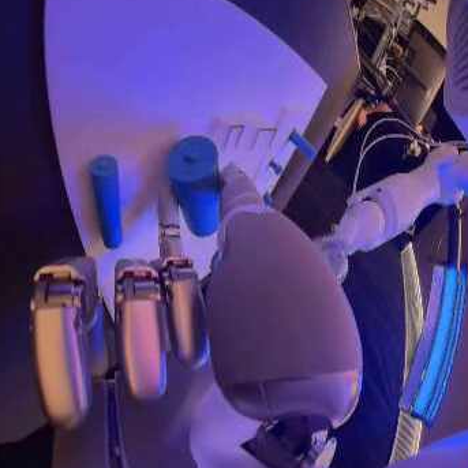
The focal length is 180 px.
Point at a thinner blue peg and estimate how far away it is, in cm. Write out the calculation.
Position in the image: (104, 199)
Endpoints: (103, 155), (109, 248)
Size in the image = sqrt((109 - 103)^2 + (248 - 155)^2) = 93 px
True size: about 4.8 cm
Depth = focal length * true size / size in the image = 180 * 4.8 / 93 = 9.3 cm
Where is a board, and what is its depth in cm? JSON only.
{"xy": [158, 51], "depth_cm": 7.1}
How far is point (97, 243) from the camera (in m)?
0.12
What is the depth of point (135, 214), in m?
0.13
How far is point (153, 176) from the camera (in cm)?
12.3
